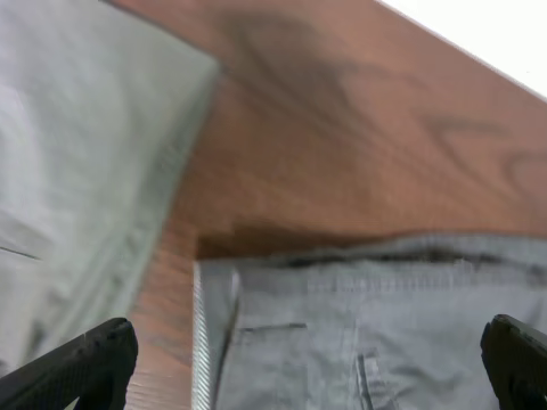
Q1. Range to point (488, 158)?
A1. 34.5 centimetres.

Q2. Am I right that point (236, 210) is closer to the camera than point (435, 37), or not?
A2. Yes.

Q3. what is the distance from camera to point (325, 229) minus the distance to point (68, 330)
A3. 7.1 centimetres.

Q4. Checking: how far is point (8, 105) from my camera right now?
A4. 21.3 centimetres.

